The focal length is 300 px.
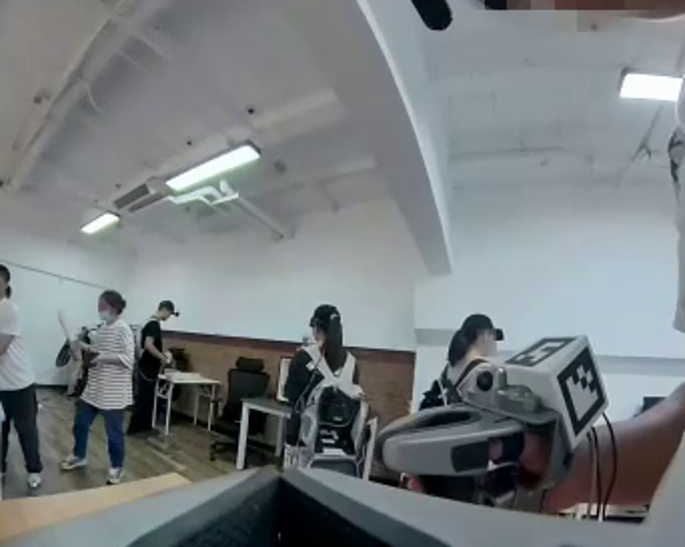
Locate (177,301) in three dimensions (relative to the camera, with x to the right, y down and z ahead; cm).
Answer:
(-260.3, 39.5, 432.1)

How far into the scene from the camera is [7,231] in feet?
10.114

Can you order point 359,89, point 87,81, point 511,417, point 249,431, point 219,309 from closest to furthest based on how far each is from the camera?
point 511,417 → point 359,89 → point 87,81 → point 249,431 → point 219,309

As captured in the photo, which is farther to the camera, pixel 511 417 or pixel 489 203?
pixel 489 203

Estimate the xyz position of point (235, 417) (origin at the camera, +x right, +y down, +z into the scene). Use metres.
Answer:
(-1.239, 1.727, 3.188)

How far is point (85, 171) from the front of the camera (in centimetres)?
325.8

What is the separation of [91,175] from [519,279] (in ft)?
17.766

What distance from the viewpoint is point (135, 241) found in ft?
16.377

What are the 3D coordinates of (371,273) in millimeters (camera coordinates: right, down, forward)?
(328, -3, 3488)

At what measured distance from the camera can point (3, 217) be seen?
119.74 inches

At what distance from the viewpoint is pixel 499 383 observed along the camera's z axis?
247 mm

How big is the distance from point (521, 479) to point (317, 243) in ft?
12.091

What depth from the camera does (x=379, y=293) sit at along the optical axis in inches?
133.49

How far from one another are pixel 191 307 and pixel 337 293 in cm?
234.4

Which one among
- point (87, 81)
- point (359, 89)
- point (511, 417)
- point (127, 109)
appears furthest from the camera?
point (127, 109)

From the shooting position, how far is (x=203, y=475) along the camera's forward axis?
2156mm

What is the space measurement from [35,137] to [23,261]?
2.351 metres

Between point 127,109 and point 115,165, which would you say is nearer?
point 127,109

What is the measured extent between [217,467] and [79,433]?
4.513 feet

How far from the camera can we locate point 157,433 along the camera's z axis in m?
2.856

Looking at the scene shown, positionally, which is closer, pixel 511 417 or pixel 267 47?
pixel 511 417

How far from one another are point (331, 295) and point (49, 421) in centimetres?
369.1

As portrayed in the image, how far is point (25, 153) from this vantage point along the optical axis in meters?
2.479
